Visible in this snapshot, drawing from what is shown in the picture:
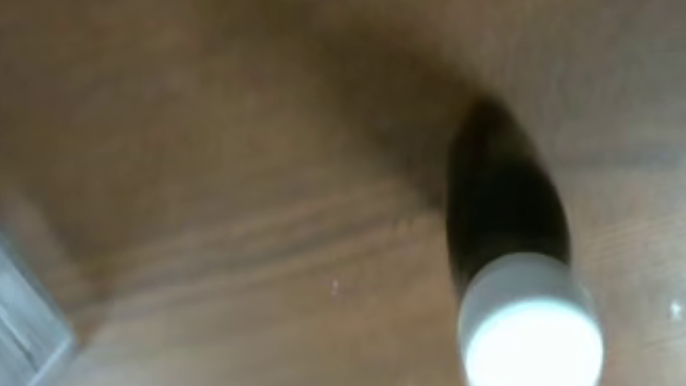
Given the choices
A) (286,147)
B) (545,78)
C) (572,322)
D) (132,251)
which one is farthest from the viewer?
(132,251)

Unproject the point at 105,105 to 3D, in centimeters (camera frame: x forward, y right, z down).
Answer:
(24.7, -7.9, -2.9)

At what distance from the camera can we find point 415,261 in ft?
0.822

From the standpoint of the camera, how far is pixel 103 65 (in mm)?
242

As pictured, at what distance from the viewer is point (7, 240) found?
270 mm

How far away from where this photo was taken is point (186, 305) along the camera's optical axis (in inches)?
10.64

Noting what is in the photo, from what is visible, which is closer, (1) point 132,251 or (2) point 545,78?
(2) point 545,78

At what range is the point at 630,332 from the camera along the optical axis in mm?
248

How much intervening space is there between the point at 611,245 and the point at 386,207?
84 mm

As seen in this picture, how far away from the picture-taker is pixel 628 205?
232 millimetres

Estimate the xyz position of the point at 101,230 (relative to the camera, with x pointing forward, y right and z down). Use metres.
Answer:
(0.264, -0.087, 0.015)

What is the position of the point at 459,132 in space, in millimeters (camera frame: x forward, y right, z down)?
(232, 41, -21)

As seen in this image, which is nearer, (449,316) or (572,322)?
(572,322)

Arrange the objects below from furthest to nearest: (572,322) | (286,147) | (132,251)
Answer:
(132,251) → (286,147) → (572,322)

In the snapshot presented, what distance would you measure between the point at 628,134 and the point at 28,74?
0.668ft

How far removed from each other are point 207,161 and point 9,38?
7.3 centimetres

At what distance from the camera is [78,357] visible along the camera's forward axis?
11.24 inches

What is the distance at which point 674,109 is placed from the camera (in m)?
0.219

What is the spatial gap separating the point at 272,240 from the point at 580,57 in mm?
127

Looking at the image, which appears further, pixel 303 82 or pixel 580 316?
pixel 303 82

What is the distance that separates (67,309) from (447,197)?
15.5 centimetres

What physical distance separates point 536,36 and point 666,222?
8.2cm

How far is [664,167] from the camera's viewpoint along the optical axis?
22.5 cm
